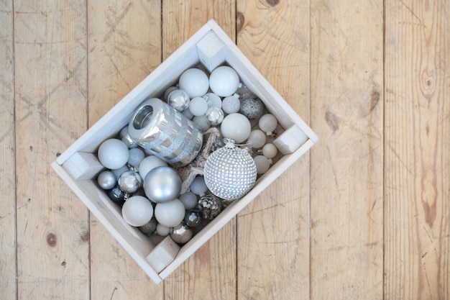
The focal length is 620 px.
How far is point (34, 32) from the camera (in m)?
1.32
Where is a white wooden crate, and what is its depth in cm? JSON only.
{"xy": [121, 115], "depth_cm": 113.1}
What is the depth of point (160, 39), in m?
1.30
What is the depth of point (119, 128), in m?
1.19
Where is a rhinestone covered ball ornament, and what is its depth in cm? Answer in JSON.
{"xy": [230, 172], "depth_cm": 108.9}
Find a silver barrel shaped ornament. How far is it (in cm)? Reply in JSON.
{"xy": [165, 132], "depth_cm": 109.3}
